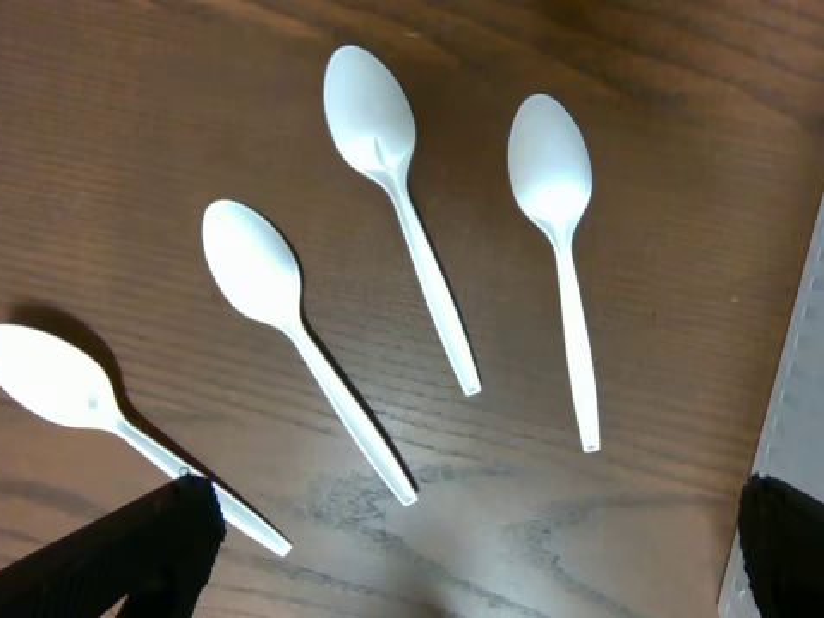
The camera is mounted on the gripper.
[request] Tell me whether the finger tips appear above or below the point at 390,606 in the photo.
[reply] above
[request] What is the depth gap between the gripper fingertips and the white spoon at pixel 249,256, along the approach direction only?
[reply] 17 cm
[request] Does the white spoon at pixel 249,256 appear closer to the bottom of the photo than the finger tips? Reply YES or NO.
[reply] NO
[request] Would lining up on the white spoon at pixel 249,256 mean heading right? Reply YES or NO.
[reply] NO
